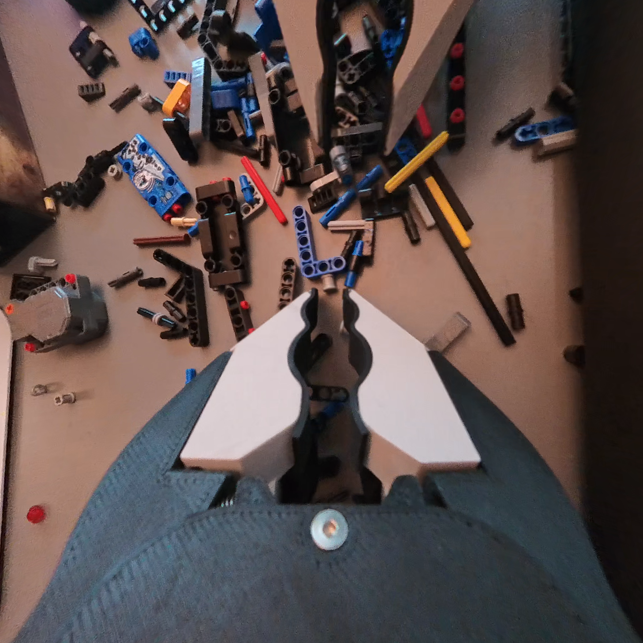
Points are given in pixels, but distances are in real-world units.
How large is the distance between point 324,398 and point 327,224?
0.297 feet

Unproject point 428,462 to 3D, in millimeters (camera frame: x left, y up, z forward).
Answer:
(-23, -30, 62)

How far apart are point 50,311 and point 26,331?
2.2 centimetres

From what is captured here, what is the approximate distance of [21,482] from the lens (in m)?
0.207

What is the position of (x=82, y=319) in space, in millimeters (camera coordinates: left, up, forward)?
(140, 1, 181)

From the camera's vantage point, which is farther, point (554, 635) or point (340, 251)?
point (340, 251)

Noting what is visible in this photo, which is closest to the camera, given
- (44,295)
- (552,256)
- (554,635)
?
(554,635)

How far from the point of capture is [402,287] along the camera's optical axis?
14.7 centimetres

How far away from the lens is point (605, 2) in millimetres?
115

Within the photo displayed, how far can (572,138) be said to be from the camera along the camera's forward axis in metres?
0.125

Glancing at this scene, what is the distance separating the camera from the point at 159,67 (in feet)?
0.656

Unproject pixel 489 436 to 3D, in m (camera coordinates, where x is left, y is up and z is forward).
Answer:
(-0.039, -0.027, 0.066)

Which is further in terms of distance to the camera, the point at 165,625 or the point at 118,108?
the point at 118,108

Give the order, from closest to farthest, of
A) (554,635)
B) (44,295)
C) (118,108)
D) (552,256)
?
(554,635)
(552,256)
(44,295)
(118,108)

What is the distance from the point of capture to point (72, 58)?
0.729ft

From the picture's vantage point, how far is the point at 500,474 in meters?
0.059

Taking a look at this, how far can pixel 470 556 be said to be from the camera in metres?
0.045

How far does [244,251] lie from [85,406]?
0.148 metres

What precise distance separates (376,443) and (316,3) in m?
0.125

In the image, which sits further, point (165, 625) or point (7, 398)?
point (7, 398)

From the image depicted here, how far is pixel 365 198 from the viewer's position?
15.0 cm

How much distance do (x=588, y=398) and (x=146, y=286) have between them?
233 mm

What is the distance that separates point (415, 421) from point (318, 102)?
0.113 metres
